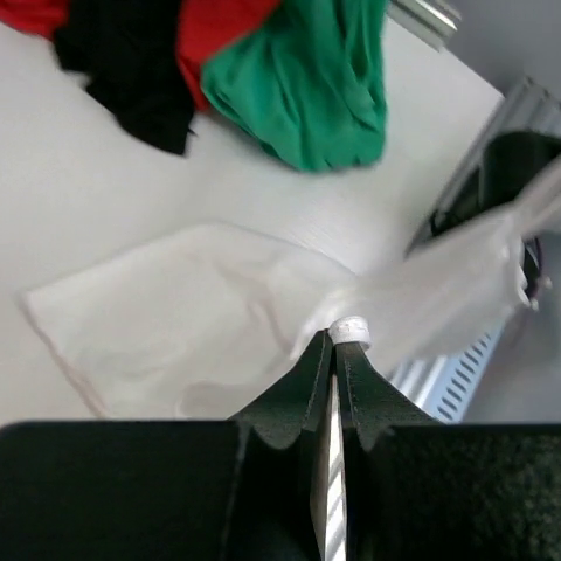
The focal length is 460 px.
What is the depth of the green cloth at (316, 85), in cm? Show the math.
Physical size ≈ 17.3 cm
Endpoints: (201, 85), (382, 85)
Size in the image = 382 - 201 = 181 px
Depth = focal length * physical size / size in the image = 460 * 17.3 / 181 = 44.0 cm
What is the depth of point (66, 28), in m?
0.410
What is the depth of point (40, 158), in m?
0.392
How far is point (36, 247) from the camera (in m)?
0.368
